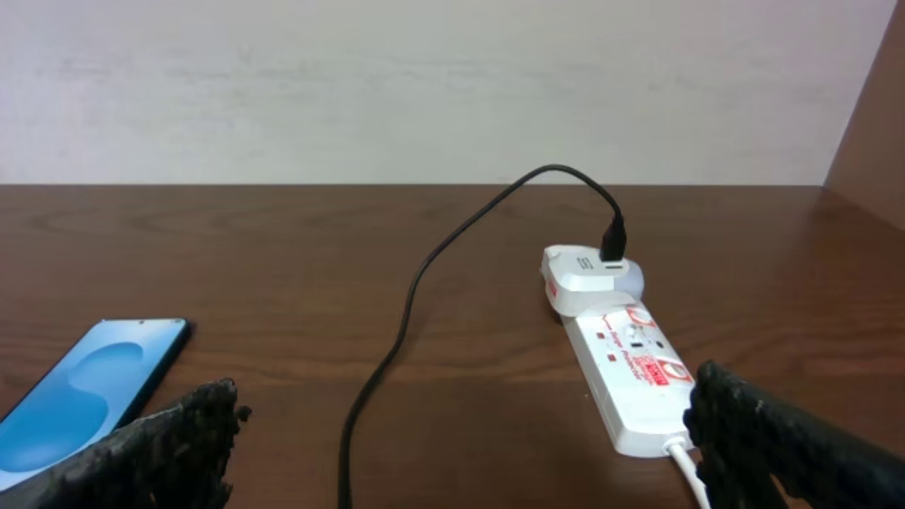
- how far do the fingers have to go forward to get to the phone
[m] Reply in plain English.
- Around 0.153 m to go.
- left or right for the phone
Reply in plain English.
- Left, no doubt.
